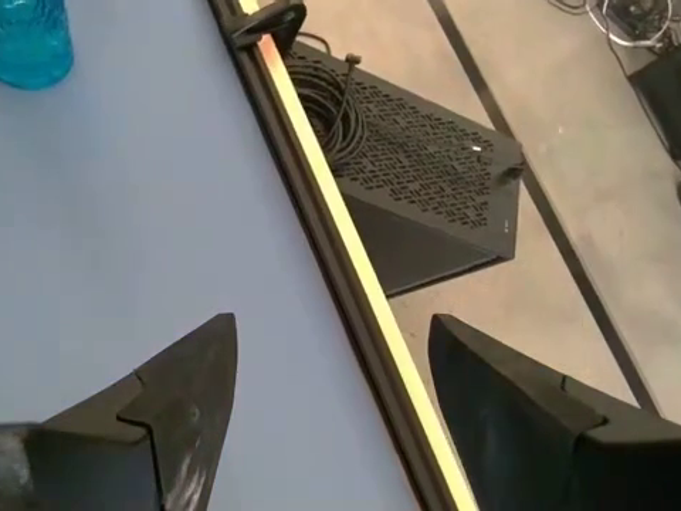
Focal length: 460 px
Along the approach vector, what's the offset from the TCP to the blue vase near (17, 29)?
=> About 21.1 cm.
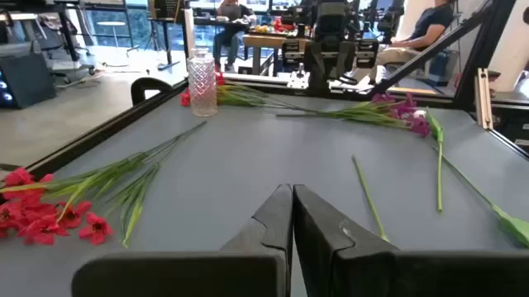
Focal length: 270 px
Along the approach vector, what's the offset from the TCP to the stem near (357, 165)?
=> About 29.5 cm.
